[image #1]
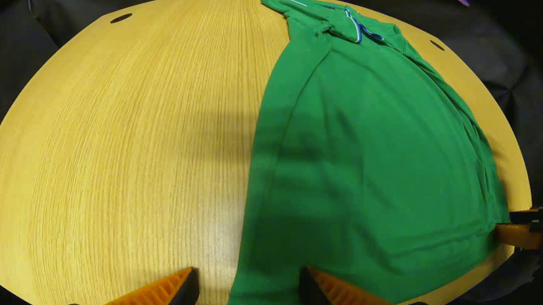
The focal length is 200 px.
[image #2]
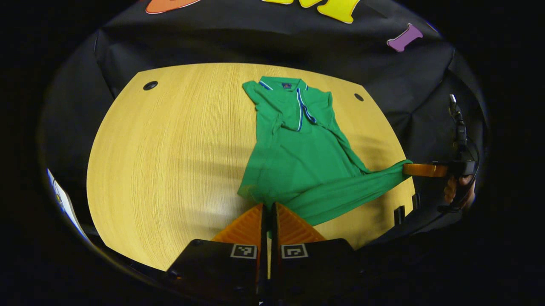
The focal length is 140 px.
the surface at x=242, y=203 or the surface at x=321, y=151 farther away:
the surface at x=321, y=151
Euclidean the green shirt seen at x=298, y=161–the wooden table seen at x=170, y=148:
0.267 metres
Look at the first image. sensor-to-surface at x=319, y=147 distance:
0.143 metres
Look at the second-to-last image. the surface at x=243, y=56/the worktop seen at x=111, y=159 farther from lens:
the surface at x=243, y=56
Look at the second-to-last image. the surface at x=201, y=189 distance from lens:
0.121 metres
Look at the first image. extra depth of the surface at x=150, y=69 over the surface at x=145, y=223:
0.054 metres
